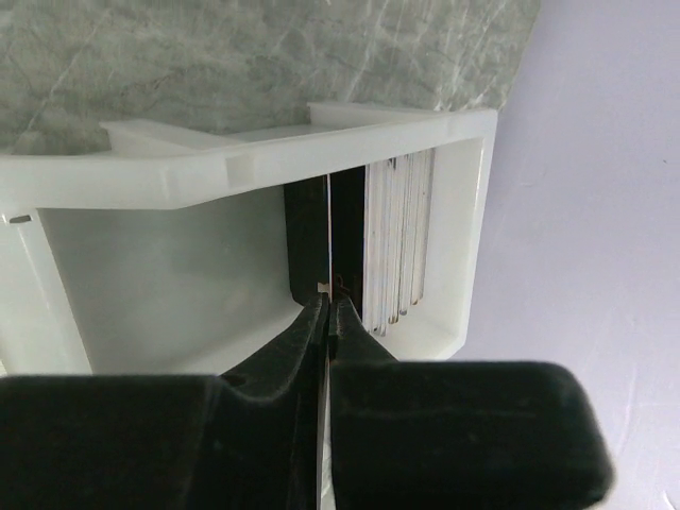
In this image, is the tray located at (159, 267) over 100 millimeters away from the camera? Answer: yes
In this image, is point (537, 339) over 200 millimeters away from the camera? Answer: yes
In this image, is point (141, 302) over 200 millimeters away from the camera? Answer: no
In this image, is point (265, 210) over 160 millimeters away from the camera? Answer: yes
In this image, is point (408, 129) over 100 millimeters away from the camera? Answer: yes
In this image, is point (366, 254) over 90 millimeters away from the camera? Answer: yes
